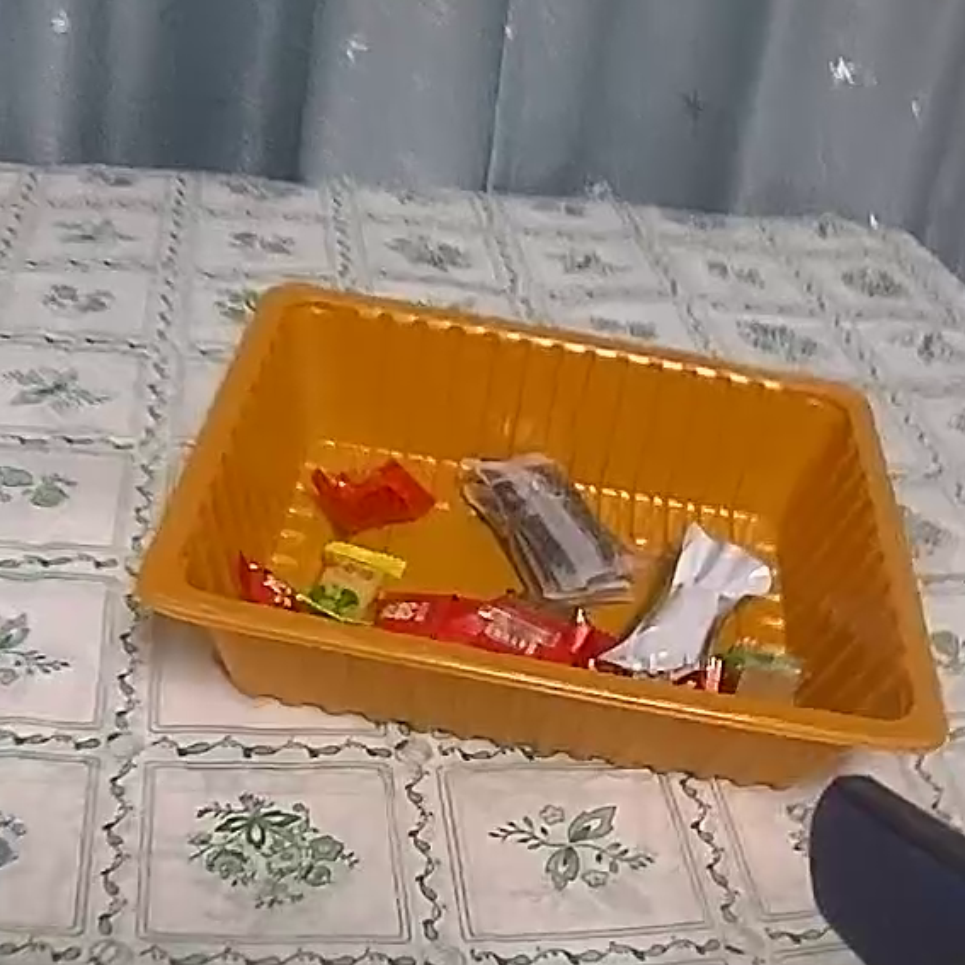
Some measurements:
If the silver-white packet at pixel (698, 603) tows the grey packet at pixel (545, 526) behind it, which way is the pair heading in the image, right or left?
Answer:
right
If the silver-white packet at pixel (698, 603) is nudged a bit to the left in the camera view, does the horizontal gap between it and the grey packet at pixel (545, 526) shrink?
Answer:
yes
